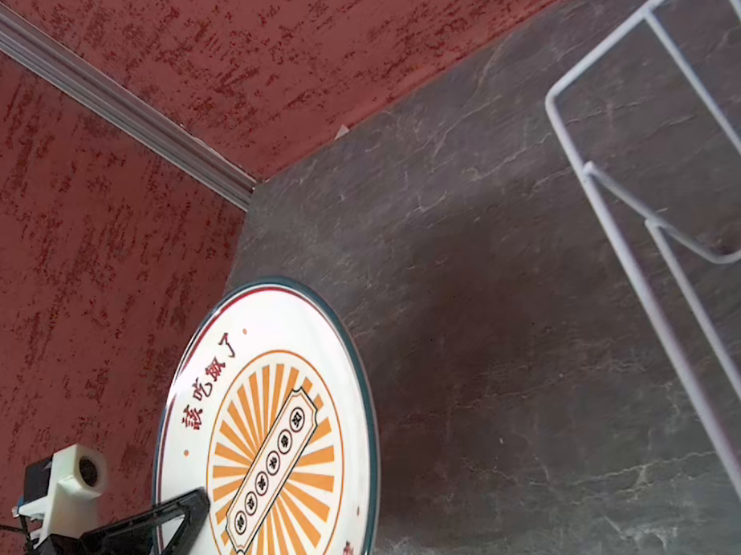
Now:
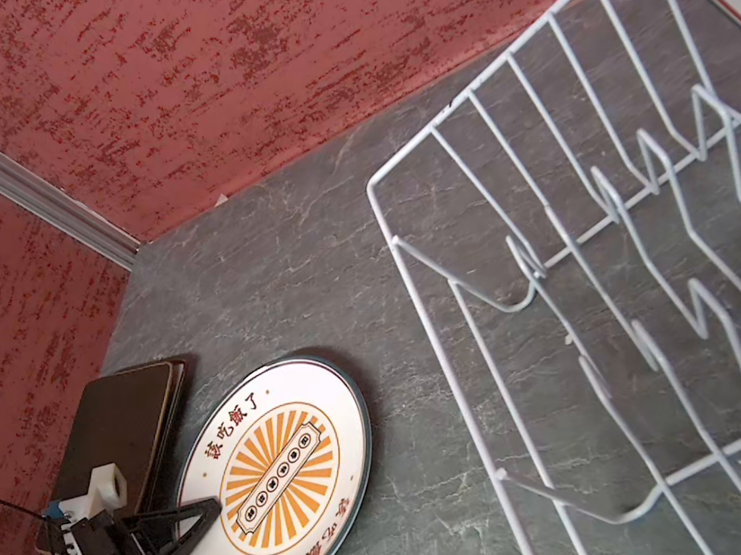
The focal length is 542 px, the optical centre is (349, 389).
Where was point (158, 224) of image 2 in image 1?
[275, 160]
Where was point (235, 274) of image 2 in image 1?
[357, 214]
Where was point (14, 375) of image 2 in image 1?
[136, 316]
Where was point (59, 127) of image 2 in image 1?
[179, 56]
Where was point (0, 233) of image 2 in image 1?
[123, 173]
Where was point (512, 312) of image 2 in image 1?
[725, 263]
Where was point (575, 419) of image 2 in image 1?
out of view
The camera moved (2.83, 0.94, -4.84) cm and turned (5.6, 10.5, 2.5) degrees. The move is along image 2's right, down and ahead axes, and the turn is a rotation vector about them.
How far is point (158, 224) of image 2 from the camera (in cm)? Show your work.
Same point in image 1: (275, 160)
Lens distortion: small, but non-square pixels can throw off triangulation
Estimated depth ≈ 83.1 cm
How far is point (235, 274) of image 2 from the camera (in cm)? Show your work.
Same point in image 1: (357, 214)
Lens distortion: small, but non-square pixels can throw off triangulation
Estimated depth ≈ 63.2 cm
